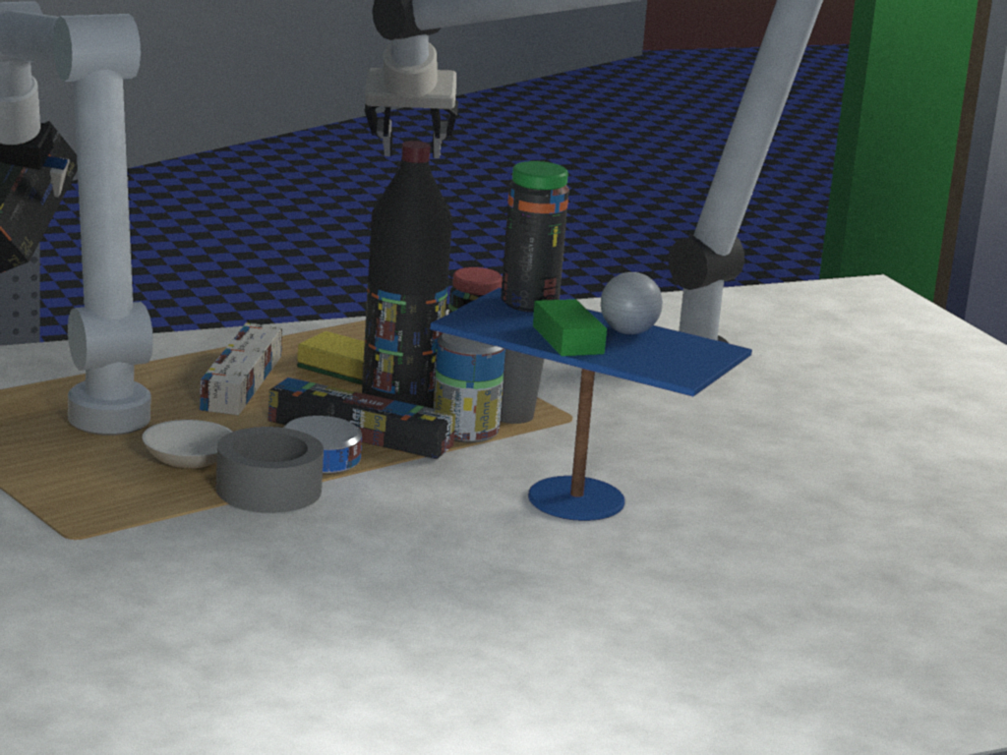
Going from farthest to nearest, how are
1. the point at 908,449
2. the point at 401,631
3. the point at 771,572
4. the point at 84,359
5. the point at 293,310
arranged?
the point at 293,310 > the point at 908,449 > the point at 84,359 > the point at 771,572 > the point at 401,631

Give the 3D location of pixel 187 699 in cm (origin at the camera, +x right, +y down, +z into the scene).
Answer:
(-26.7, 27.2, 191.7)

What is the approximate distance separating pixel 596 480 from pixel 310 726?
1.958 ft

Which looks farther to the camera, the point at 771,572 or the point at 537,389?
the point at 537,389

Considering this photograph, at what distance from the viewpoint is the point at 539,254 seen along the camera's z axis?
2319 mm

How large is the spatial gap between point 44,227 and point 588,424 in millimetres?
756

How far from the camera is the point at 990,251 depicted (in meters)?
3.778

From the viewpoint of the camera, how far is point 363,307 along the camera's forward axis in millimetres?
5077

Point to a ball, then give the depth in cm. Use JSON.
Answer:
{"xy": [631, 303], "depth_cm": 226.8}

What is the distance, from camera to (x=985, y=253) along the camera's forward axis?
377.5 cm

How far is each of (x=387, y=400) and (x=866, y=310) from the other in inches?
32.24

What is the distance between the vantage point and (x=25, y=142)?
8.584 ft

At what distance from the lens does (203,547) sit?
2.194 m

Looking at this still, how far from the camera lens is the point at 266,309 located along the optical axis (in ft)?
16.466

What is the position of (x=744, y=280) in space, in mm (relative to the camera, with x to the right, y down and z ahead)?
(581, -233, 5456)

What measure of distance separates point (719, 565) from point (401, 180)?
54.6 cm

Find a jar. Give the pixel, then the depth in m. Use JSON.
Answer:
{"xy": [534, 234], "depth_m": 2.311}

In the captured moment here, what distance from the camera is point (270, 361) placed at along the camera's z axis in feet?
8.623

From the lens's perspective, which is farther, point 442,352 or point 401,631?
point 442,352
